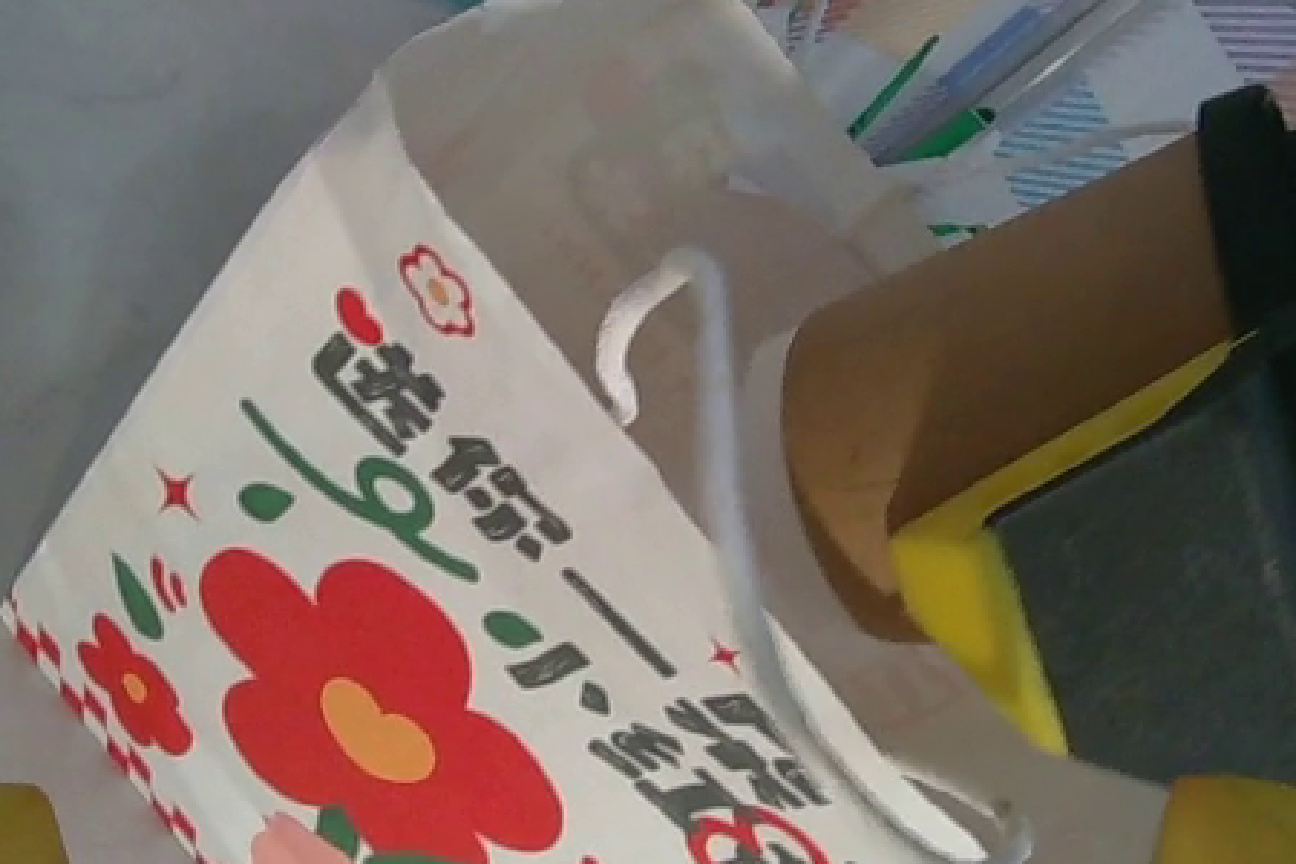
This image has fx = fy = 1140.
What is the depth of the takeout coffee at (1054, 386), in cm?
17.6
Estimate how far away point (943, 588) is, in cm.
15.9
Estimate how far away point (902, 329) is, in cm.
19.3
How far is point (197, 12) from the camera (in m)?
0.542
